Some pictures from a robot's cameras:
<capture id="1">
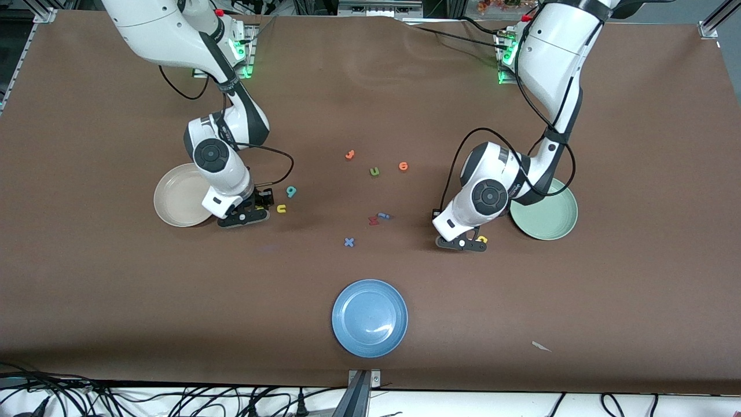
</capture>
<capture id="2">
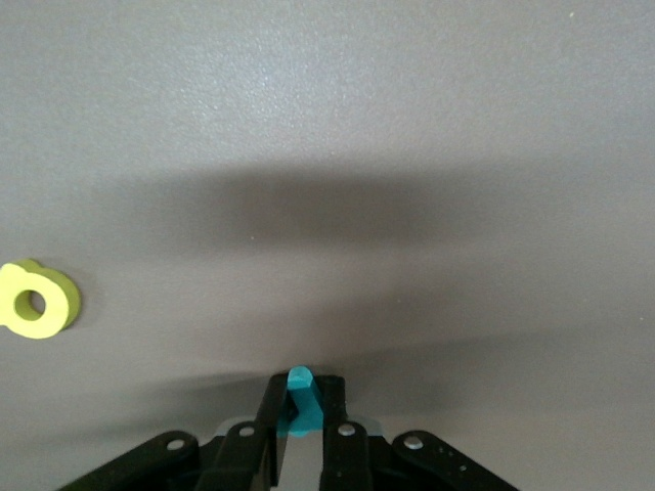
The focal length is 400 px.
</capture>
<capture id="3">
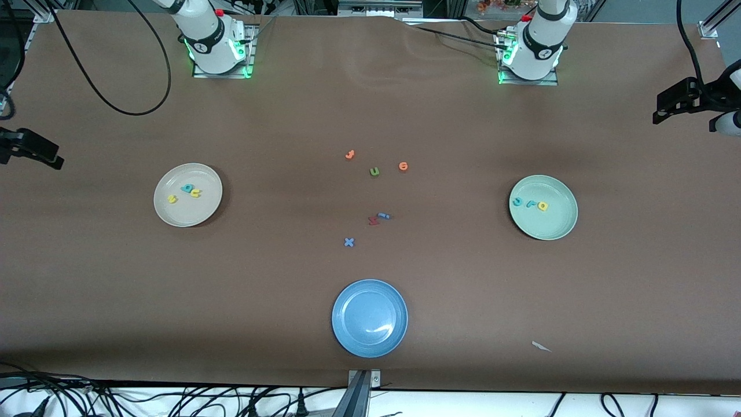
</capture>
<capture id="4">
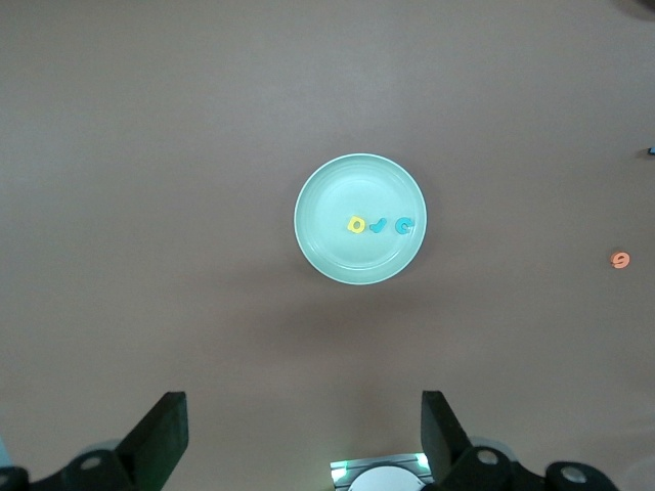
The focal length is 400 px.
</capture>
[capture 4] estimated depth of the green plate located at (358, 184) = 599 millimeters
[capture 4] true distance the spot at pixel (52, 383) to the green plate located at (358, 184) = 626 millimeters
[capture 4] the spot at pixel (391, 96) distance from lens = 575 millimeters
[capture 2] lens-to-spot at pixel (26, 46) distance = 123 millimeters
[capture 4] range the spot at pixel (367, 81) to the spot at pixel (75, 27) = 424 millimeters
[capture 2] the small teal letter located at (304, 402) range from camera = 148 millimeters
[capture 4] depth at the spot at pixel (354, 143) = 591 millimeters
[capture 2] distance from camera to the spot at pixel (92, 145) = 131 millimeters
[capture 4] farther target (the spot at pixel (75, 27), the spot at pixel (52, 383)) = the spot at pixel (52, 383)
